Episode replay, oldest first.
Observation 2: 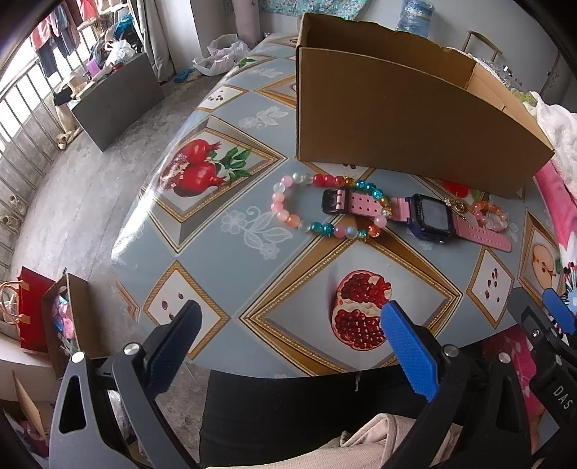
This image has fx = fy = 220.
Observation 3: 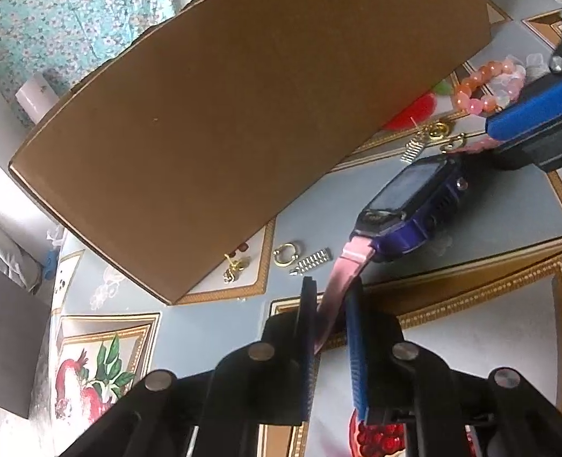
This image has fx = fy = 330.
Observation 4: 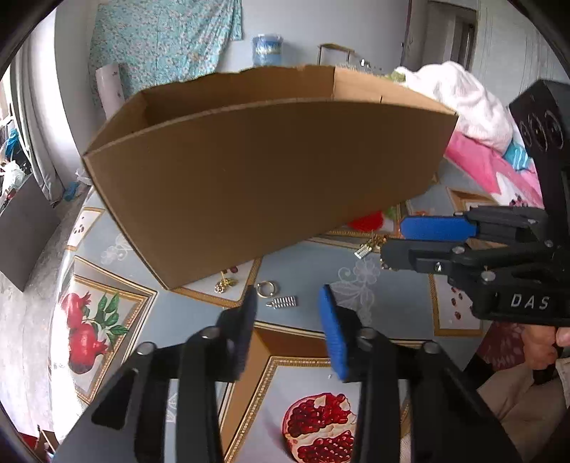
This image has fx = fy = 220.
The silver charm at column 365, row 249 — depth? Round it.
17 centimetres.
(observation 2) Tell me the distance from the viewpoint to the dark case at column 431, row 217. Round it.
16 centimetres.
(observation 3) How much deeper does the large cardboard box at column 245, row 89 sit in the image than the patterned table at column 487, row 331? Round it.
4 centimetres.
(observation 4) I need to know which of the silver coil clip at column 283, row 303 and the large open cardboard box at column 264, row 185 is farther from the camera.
The silver coil clip.
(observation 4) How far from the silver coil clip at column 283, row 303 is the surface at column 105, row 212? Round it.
23 centimetres.
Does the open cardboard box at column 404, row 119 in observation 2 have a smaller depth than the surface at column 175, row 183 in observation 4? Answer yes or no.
No.
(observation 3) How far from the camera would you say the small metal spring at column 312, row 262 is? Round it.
15 centimetres.
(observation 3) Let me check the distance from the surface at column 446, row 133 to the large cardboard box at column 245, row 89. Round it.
11 centimetres.
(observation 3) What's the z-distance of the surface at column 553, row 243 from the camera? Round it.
10 centimetres.
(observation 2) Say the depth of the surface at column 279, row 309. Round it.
15 centimetres.
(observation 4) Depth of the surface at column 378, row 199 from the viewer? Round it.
18 centimetres.
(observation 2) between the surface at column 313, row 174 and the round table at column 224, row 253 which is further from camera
The surface at column 313, row 174.
